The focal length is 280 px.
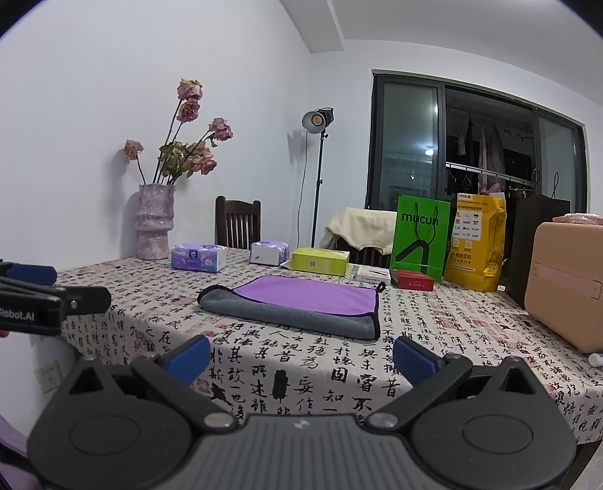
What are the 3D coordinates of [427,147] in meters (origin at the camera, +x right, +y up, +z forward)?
(1.124, 1.119, 2.175)

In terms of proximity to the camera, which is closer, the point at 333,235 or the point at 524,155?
the point at 333,235

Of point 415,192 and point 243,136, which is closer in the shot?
point 243,136

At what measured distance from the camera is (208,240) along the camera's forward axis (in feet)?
4.263

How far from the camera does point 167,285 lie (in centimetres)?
57.2

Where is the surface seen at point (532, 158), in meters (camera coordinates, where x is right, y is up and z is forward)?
(3.393, 1.677, 2.849)

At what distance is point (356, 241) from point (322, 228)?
22.76 inches

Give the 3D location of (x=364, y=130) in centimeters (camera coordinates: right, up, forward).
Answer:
(53.7, 123.0, 220.2)

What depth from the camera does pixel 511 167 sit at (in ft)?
9.716

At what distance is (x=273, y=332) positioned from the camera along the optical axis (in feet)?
1.310

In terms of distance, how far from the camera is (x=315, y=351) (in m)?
0.352

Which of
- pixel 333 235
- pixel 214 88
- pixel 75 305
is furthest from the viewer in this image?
pixel 333 235

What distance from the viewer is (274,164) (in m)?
1.885

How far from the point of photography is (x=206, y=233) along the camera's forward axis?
127.3cm

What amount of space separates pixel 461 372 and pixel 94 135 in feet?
3.113

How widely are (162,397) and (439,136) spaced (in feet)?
8.819

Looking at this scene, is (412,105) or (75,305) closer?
(75,305)

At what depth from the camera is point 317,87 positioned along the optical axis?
2.217 m

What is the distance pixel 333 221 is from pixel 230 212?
685 mm

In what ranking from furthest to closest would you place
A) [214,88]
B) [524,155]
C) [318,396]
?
[524,155], [214,88], [318,396]

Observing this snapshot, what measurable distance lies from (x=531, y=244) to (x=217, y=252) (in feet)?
2.929

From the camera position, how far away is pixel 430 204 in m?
0.840

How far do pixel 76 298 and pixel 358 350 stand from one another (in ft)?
1.082
